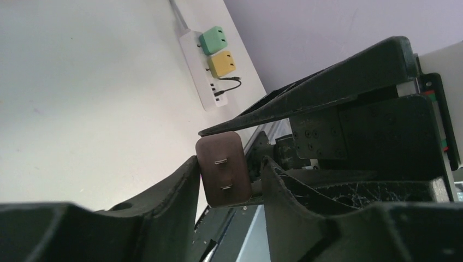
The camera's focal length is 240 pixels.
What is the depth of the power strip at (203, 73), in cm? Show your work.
Actual size ≈ 16.6 cm
Opposite edges: (187, 29), (217, 107)
Size in the image = √((217 - 187)² + (107 - 29)²) = 84 px
Distance = focal length · actual size / size in the image = 240 · 16.6 / 84 = 47.4 cm
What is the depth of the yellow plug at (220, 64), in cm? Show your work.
Actual size ≈ 5.1 cm
Opposite edges: (209, 70), (233, 58)
Size in the image = √((233 - 209)² + (70 - 58)²) = 27 px
Distance = focal length · actual size / size in the image = 240 · 5.1 / 27 = 45.3 cm
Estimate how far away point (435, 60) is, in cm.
11.6
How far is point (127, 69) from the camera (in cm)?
35.1
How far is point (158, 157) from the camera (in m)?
0.361
